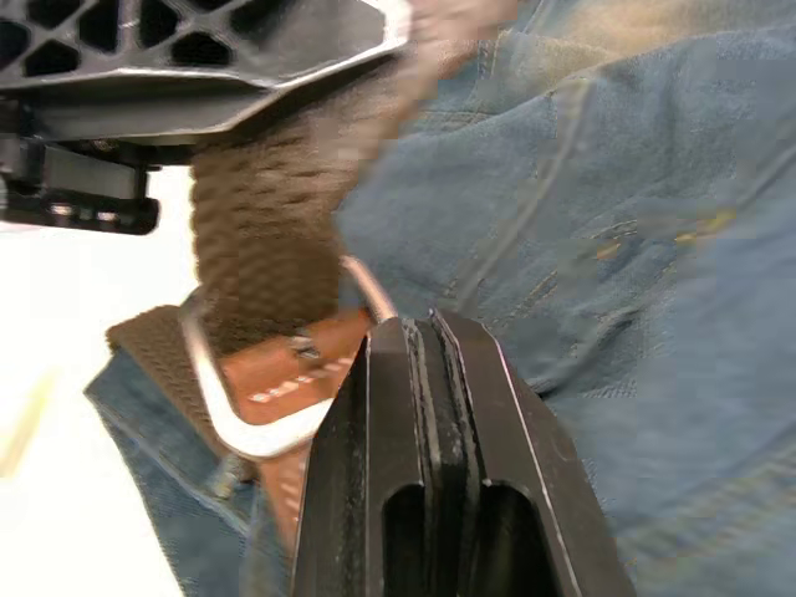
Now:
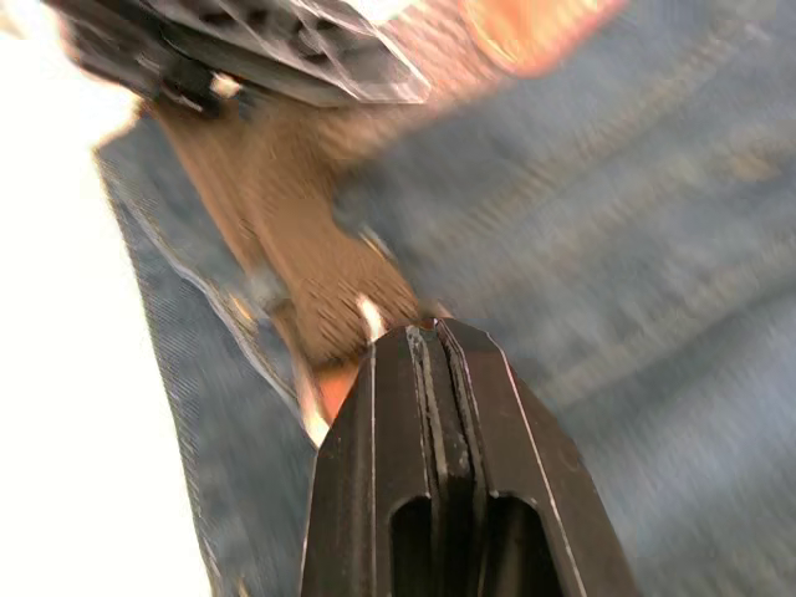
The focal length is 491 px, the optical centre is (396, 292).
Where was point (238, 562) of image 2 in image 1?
out of view
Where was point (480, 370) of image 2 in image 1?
on the gripper
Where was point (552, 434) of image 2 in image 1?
on the gripper
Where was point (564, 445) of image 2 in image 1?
on the gripper
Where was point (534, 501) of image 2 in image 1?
on the gripper
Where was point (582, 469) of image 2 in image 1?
on the gripper
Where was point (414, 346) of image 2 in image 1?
on the gripper
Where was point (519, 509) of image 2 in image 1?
on the gripper
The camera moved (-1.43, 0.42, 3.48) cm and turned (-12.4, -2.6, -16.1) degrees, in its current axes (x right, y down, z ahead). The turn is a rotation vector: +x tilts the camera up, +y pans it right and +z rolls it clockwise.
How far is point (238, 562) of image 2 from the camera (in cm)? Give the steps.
Match in image 1: out of view, so can't triangulate
Depth by eye ≈ 12.6 cm
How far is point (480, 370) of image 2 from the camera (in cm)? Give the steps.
Match in image 1: it moves with the camera, so can't triangulate
Depth by eye ≈ 7.0 cm
